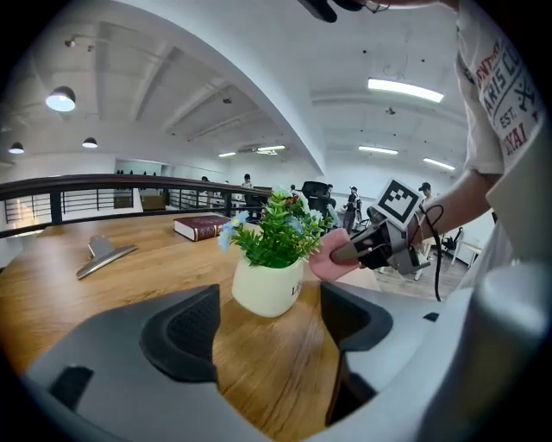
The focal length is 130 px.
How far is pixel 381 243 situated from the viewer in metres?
0.184

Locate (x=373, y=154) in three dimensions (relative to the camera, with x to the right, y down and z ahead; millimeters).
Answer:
(3674, -2443, 3785)

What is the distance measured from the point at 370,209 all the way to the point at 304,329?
0.246m

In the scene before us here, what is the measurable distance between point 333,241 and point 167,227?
59.6cm

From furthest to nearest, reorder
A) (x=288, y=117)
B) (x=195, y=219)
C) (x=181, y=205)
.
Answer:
(x=181, y=205) → (x=288, y=117) → (x=195, y=219)

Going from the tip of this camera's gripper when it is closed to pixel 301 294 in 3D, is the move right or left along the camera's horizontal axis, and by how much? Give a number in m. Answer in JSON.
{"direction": "right", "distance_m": 0.045}

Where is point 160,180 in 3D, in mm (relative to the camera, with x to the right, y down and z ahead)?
(-695, -252, 644)

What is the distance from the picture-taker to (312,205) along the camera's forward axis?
56.49 inches

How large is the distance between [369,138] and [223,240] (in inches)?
200.57

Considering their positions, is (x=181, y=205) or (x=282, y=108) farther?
(x=181, y=205)

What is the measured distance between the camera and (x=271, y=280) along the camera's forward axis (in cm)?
15.7

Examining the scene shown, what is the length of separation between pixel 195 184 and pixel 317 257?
0.963 m

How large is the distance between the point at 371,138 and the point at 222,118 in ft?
15.705

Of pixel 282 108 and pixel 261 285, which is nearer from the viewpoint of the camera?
pixel 261 285

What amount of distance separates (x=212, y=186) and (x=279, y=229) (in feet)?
3.294

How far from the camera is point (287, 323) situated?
6.13 inches

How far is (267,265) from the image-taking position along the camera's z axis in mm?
163

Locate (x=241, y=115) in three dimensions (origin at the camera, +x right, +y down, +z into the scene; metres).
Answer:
(-0.935, -3.221, 3.253)

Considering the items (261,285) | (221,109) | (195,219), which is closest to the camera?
(261,285)

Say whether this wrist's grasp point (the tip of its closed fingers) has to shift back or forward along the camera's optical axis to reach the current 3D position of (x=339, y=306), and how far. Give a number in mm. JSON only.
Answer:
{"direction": "back", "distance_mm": 47}

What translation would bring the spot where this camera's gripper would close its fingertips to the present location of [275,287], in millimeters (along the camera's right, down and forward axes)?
(-4, 34, 50)

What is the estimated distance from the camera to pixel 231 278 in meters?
0.243

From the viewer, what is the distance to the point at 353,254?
0.702ft

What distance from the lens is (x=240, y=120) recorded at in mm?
3502

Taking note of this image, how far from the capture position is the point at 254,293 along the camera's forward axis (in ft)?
0.526

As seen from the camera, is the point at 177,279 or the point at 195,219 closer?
the point at 177,279

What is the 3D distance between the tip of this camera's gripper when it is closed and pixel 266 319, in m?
0.100
